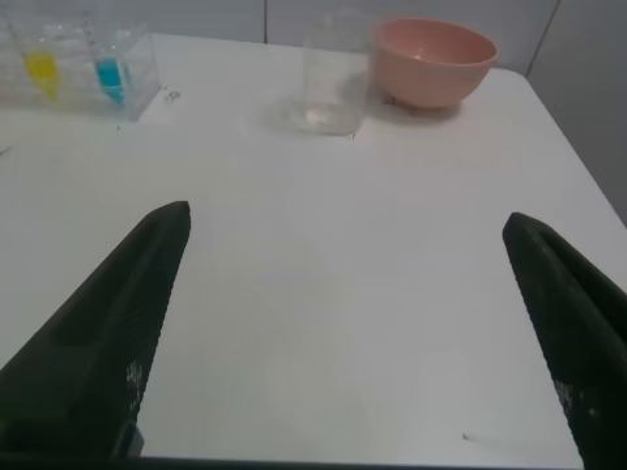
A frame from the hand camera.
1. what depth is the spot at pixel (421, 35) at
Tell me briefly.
The spot at pixel (421, 35) sits about 541 mm away.
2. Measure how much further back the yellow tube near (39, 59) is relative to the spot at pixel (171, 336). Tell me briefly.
Depth difference is 157 mm.
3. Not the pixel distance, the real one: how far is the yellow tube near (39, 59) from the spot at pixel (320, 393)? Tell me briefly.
Looks like 428 mm.
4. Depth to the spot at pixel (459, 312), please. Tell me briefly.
Somewhere near 296 mm.
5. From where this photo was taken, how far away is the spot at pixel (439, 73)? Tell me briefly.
It's 444 mm away.
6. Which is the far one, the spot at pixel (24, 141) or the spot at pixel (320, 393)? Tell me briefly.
The spot at pixel (24, 141) sits farther back.
